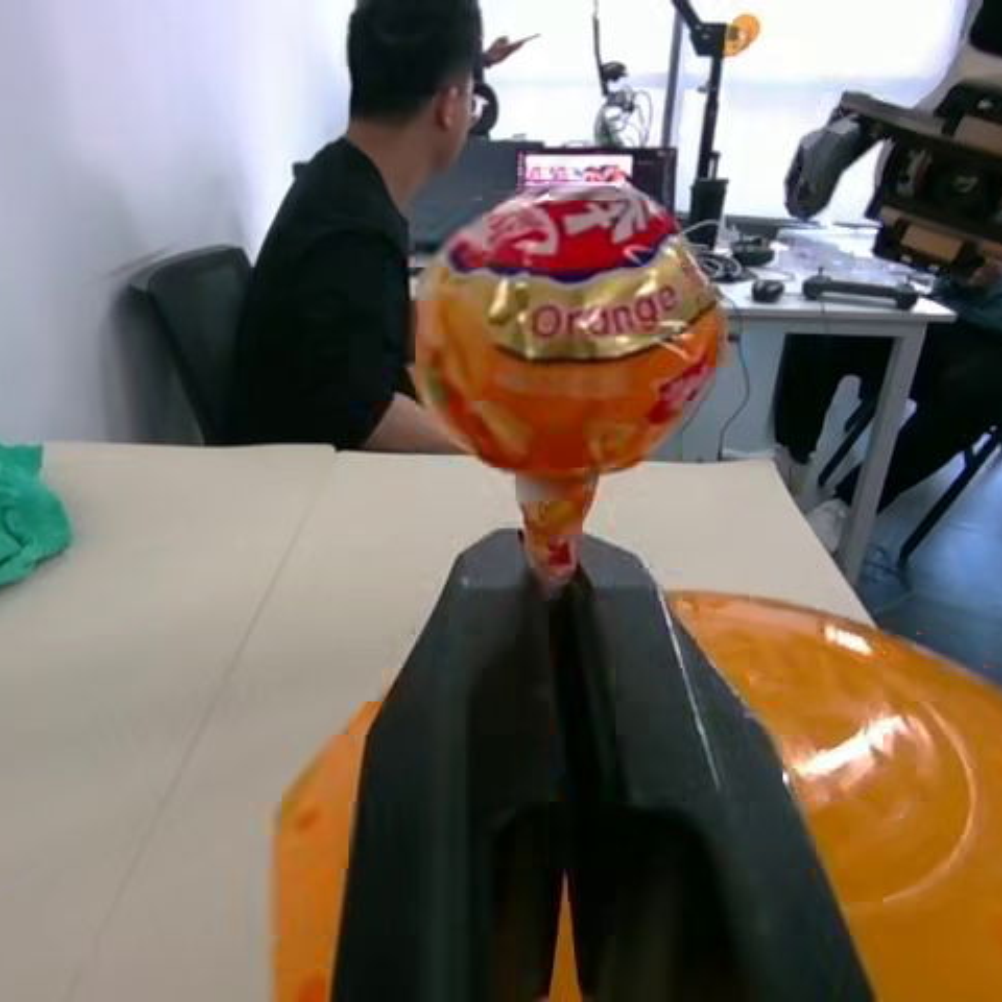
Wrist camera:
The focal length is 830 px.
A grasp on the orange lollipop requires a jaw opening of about 29 mm.
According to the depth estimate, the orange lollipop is 73 mm from the camera.
